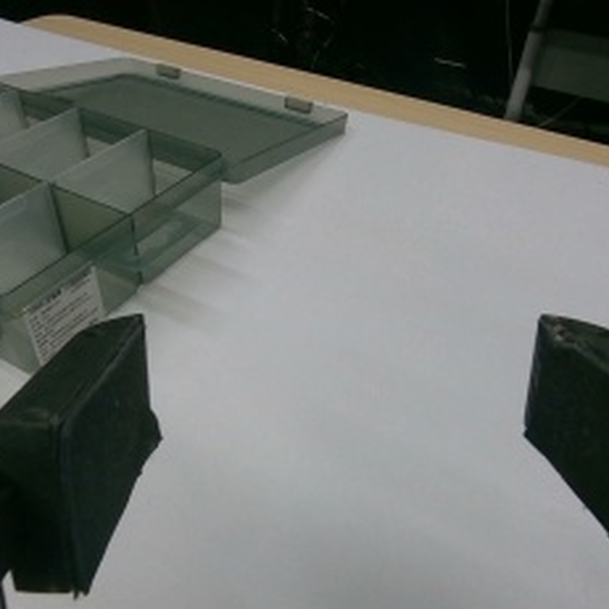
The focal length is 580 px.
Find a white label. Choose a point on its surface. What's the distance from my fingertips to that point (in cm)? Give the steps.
Where the fingertips would meet: at (334, 349), depth: about 11.2 cm
White label: at (67, 312), depth: about 22.0 cm
Forward = object depth - fingertip depth = 22.0 - 11.2 = 10.8 cm
Right of the fingertips: about -9.4 cm
Down from the fingertips: about -0.8 cm
Straight-line distance = sqrt(forward^2 + right^2 + down^2) = sqrt(10.8^2 + (-9.4)^2 + (-0.8)^2) = 14.3 cm
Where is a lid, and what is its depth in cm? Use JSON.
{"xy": [259, 125], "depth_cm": 38.6}
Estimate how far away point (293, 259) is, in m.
0.281
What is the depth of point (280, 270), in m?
0.275
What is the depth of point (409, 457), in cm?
20.0
